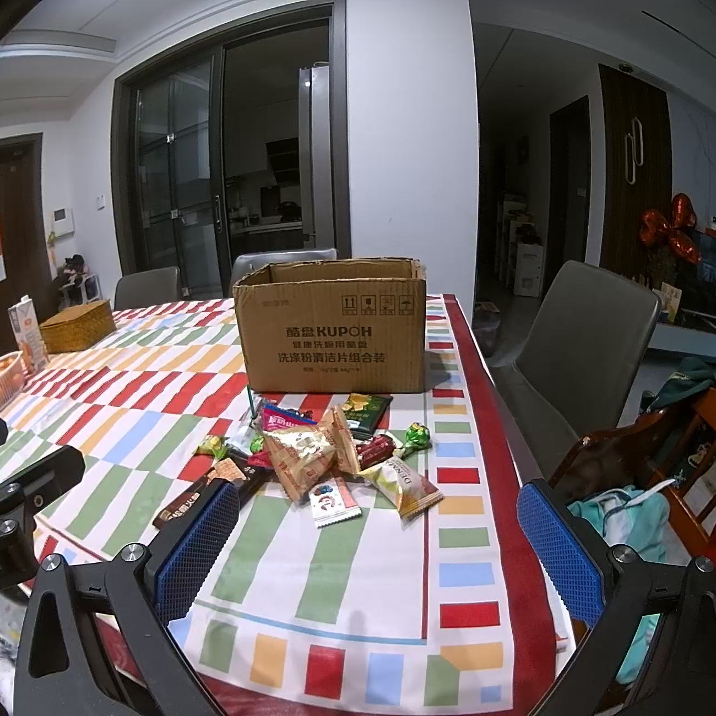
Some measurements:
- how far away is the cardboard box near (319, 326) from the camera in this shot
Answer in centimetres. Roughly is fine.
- Roughly 39 centimetres from the viewpoint.
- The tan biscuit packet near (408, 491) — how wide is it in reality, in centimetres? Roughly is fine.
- Close to 3 centimetres.
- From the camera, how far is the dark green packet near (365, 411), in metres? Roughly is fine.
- Close to 0.39 metres.
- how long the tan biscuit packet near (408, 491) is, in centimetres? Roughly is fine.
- It's 5 centimetres long.
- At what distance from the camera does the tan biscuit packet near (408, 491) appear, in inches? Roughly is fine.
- It's about 10 inches away.
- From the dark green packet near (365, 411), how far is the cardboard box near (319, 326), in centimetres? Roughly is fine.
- approx 11 centimetres
